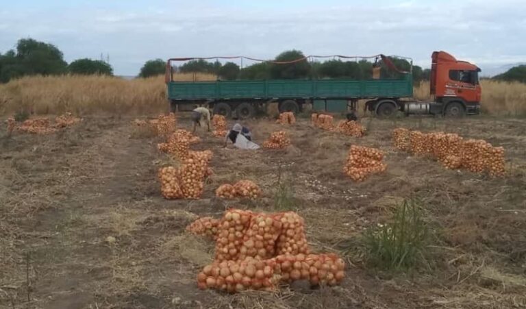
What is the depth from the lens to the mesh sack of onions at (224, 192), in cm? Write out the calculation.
Edges: (215, 191), (235, 191)
True span across the line of sight ≈ 25.7 cm
Apparent span = 235 - 215 = 20 px
Focal length ≈ 640 px
Depth = focal length · true span / apparent span = 640 · 25.7 / 20 = 822.4 cm
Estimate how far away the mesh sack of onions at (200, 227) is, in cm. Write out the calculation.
Edges: (186, 227), (217, 234)
True span across the line of sight ≈ 30.4 cm
Apparent span = √((217 - 186)² + (234 - 227)²) = 32 px
Depth = focal length · true span / apparent span = 640 · 30.4 / 32 = 608.0 cm
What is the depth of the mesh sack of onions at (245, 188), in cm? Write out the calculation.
Edges: (234, 189), (261, 189)
True span across the line of sight ≈ 33.7 cm
Apparent span = 261 - 234 = 27 px
Depth = focal length · true span / apparent span = 640 · 33.7 / 27 = 798.8 cm
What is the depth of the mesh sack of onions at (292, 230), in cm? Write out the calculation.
Edges: (292, 211), (292, 254)
True span across the line of sight ≈ 33.3 cm
Apparent span = 254 - 211 = 43 px
Depth = focal length · true span / apparent span = 640 · 33.3 / 43 = 495.6 cm
